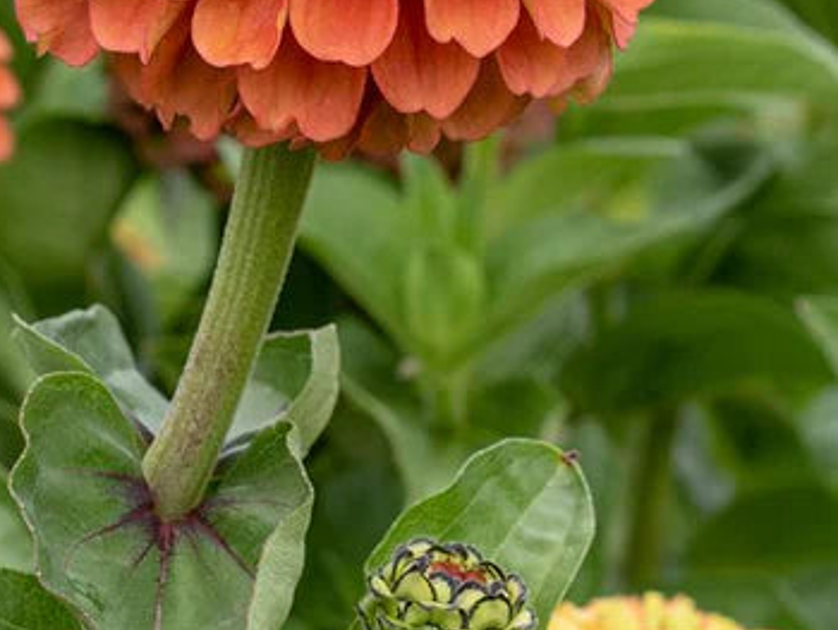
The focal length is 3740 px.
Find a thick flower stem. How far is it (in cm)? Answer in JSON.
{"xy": [231, 324], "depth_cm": 45.3}
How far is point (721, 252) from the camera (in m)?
0.742
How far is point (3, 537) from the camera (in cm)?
55.0
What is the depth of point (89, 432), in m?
0.468
